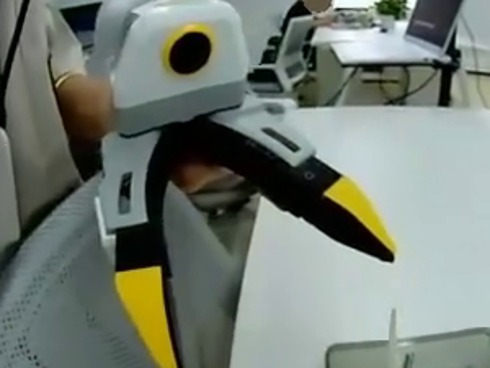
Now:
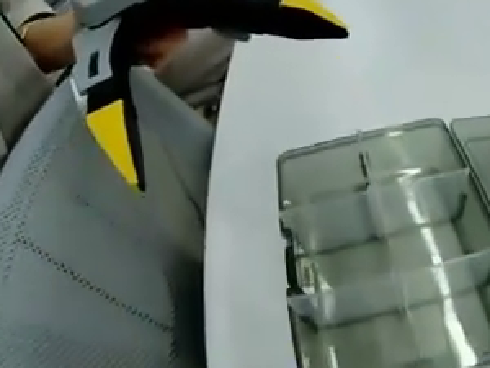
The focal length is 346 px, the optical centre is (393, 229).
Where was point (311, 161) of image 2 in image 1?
[360, 355]
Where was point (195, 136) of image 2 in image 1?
[218, 273]
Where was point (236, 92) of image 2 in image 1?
[264, 232]
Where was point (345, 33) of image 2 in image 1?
moved
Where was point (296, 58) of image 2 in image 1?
hidden
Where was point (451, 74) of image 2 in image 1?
[486, 257]
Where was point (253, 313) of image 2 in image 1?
out of view
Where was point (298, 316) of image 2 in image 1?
out of view
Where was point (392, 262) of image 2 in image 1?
out of view
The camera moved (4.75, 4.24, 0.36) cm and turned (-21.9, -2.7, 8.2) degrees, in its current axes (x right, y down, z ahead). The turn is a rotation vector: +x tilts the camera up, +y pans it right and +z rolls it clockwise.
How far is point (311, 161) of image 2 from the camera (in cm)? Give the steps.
Same point in image 1: (360, 355)
Lens distortion: too large to triangulate
Depth ≈ 22.6 cm
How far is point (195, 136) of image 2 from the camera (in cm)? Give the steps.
Same point in image 1: (218, 273)
Lens distortion: too large to triangulate
Depth ≈ 29.8 cm
